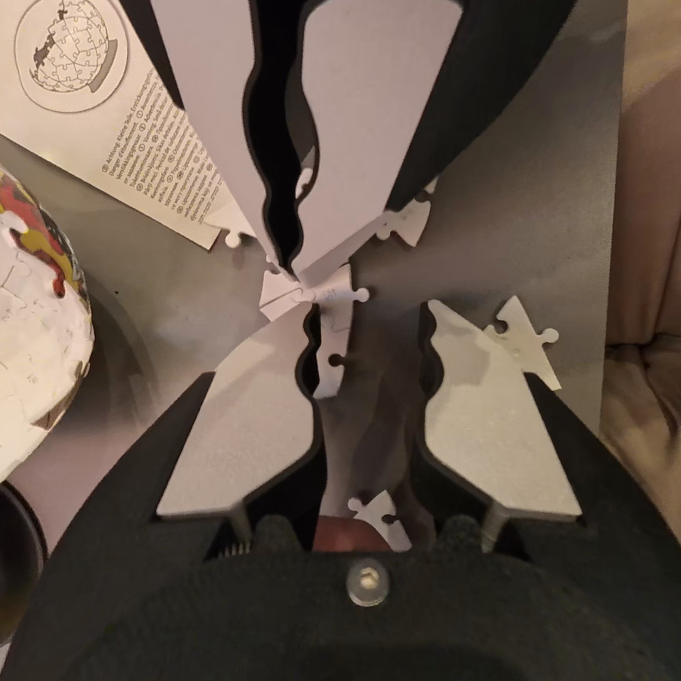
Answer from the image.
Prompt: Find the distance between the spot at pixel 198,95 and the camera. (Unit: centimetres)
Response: about 8.5 centimetres

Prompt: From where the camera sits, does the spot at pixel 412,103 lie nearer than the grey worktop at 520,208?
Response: yes

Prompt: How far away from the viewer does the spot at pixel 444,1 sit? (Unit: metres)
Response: about 0.050 metres

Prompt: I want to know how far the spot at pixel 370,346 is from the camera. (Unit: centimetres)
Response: about 14.7 centimetres

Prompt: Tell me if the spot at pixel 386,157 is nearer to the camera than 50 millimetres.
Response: no

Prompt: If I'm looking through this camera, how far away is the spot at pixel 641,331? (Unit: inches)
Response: about 7.3 inches

